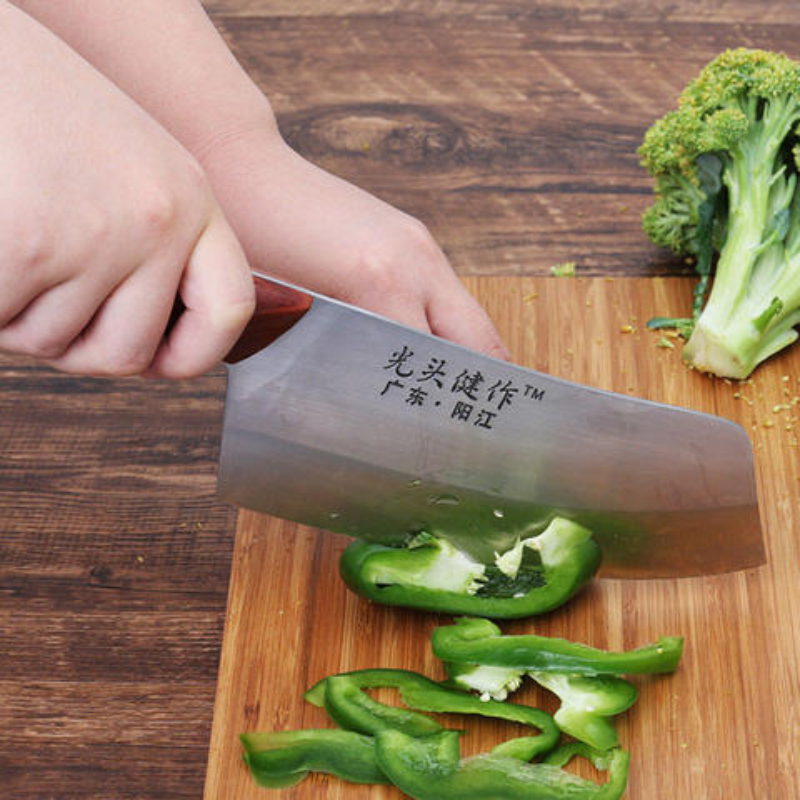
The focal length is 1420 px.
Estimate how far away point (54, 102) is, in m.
0.348
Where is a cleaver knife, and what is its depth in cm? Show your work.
Pixel: (469, 445)
Edges: (229, 390), (759, 515)
Size in the image = sqrt((759 - 229)^2 + (515 - 390)^2) = 545 px
Physical size: about 17.7 cm
Distance from the camera = focal length * physical size / size in the image = 1420 * 17.7 / 545 = 46.1 cm
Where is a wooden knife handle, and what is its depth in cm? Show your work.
Pixel: (264, 317)
Edges: (167, 332), (312, 300)
Size in the image = sqrt((312 - 167)^2 + (332 - 300)^2) = 148 px
Physical size: about 4.5 cm
Distance from the camera = focal length * physical size / size in the image = 1420 * 4.5 / 148 = 43.2 cm
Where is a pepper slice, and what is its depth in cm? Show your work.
Pixel: (474, 580)
Edges: (344, 577), (597, 567)
Size in the image = sqrt((597 - 344)^2 + (577 - 567)^2) = 253 px
Physical size: about 8.5 cm
Distance from the camera = focal length * physical size / size in the image = 1420 * 8.5 / 253 = 47.7 cm
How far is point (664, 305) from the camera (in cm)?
56.0
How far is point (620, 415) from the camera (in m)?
0.458
